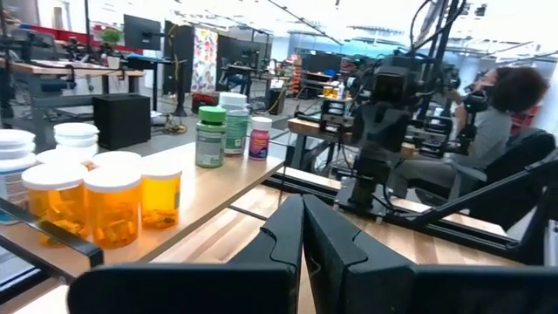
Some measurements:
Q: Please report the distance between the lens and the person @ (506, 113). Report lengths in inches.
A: 62.0
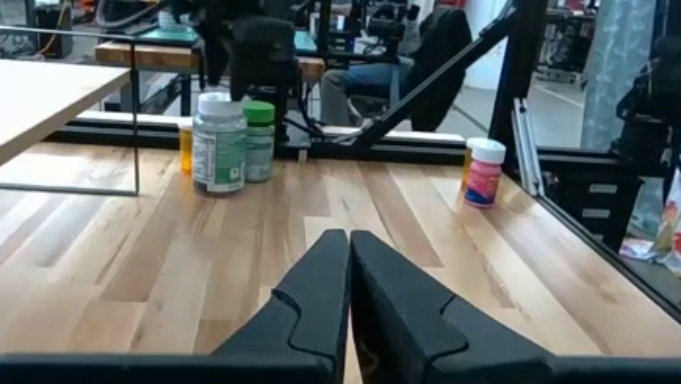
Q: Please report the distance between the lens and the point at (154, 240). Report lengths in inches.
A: 19.8
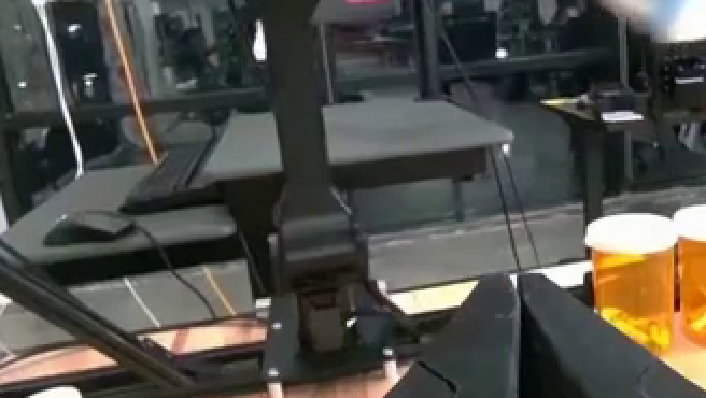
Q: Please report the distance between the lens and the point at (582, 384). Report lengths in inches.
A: 2.6
